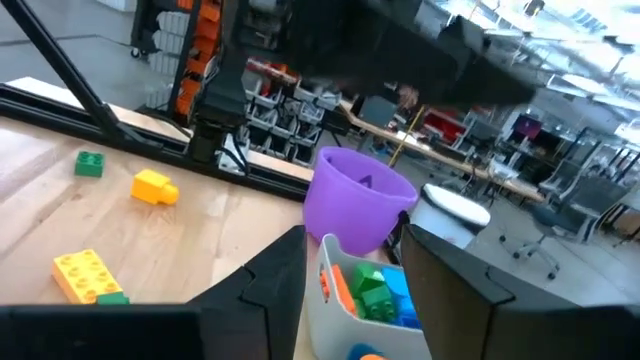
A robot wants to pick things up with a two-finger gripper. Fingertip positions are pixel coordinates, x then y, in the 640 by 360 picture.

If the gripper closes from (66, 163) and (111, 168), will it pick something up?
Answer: Yes

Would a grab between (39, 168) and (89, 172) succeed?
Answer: No

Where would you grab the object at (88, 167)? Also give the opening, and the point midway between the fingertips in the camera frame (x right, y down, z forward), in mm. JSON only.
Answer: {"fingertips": [[67, 163], [111, 170]], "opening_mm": 52, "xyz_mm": [-329, -20, 456]}

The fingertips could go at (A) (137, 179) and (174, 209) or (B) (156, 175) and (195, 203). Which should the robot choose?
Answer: A

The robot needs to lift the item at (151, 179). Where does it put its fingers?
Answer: [[126, 186], [183, 202]]

